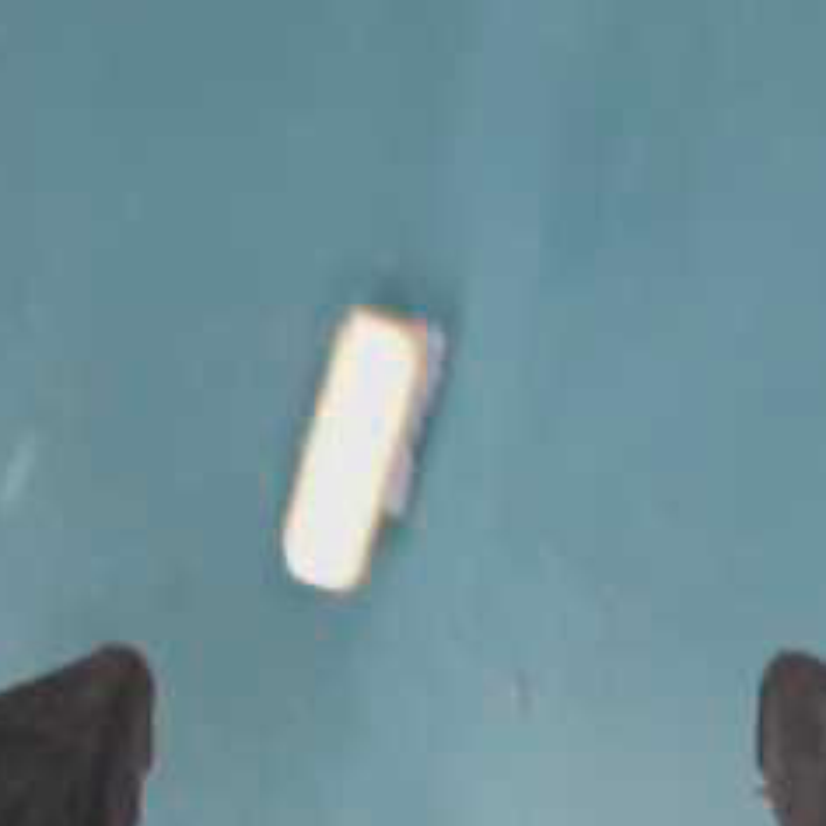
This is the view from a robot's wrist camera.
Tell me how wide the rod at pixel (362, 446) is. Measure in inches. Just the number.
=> 0.5
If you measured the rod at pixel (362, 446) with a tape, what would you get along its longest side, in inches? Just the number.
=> 1.0
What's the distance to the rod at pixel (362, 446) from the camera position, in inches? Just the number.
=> 8.2
